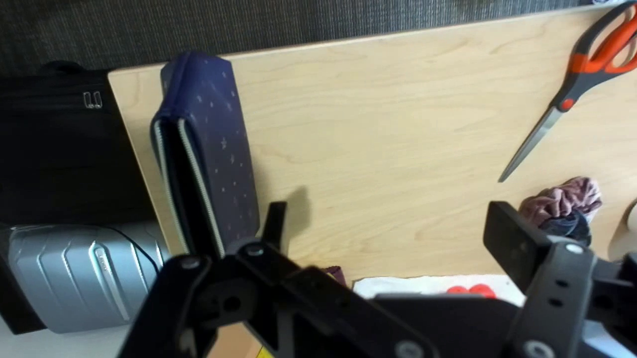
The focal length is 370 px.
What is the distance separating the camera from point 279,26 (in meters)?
1.017

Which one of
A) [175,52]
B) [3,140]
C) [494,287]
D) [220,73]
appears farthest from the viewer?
[175,52]

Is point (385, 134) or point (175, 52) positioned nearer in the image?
point (385, 134)

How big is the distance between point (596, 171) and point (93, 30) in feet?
3.633

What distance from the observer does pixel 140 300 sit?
40.39 inches

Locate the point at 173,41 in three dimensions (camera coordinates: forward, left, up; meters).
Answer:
(0.982, 0.396, 0.374)

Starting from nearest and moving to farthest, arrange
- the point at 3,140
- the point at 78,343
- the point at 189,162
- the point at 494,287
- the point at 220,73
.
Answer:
the point at 189,162 < the point at 220,73 < the point at 494,287 < the point at 3,140 < the point at 78,343

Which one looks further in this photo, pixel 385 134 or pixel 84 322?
pixel 84 322

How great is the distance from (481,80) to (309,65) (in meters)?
0.176

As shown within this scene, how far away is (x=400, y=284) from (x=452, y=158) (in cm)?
17.2

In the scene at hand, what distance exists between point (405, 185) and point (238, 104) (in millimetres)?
198

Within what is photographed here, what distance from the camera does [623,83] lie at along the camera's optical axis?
40.3 centimetres

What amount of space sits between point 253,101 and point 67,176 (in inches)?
28.54

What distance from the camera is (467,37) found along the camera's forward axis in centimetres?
34.7

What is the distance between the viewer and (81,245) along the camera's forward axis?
3.061 ft

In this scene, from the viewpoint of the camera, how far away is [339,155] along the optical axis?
0.371 meters

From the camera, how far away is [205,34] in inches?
38.98

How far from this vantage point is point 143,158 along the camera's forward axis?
1.093 feet

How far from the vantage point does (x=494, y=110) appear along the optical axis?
15.15 inches

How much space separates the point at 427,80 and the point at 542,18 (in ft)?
0.412

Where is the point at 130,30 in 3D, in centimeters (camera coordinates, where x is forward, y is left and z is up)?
(95.3, 49.7, 39.0)

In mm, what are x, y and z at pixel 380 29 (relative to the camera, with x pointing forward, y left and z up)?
(1072, -177, 442)

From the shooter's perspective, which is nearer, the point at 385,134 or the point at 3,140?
the point at 385,134
